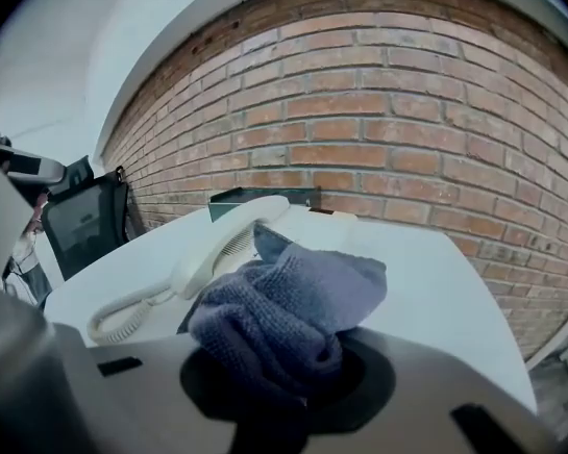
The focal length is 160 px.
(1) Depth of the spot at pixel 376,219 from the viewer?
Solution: About 35.9 centimeters from the camera.
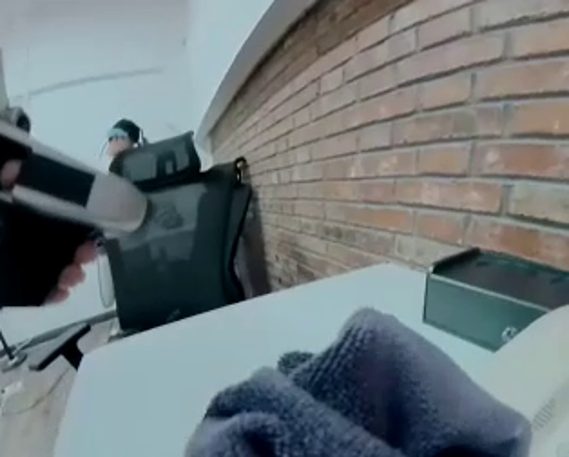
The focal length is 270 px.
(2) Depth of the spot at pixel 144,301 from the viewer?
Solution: About 95.6 centimeters from the camera.
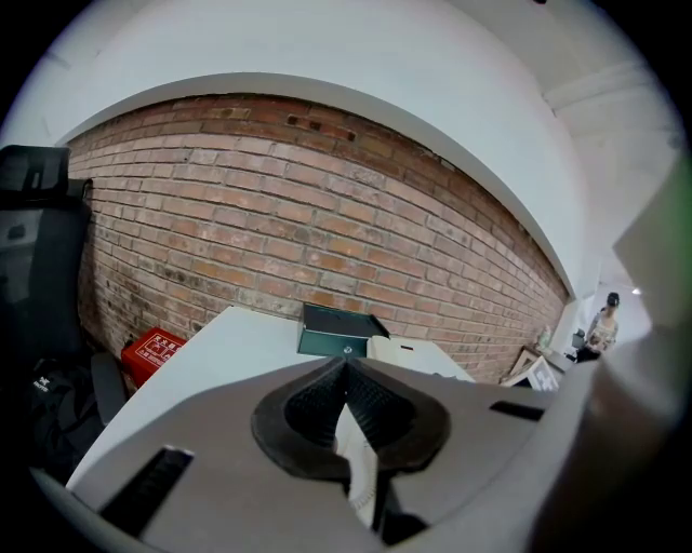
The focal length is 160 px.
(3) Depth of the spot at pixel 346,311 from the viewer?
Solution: About 53.9 centimeters from the camera.
